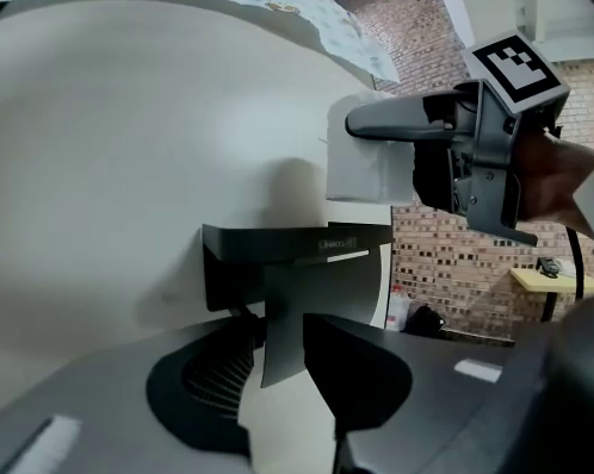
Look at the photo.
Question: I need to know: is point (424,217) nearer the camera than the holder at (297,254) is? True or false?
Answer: False.

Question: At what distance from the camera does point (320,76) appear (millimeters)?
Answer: 269 mm.

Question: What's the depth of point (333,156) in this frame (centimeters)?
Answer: Somewhere near 16.5 cm.

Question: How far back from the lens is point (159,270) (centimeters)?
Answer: It's roughly 14.7 cm from the lens.

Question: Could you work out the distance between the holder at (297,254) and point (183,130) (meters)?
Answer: Just about 0.176 m.

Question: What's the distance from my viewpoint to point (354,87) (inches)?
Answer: Point (354,87) sits about 13.1 in away.

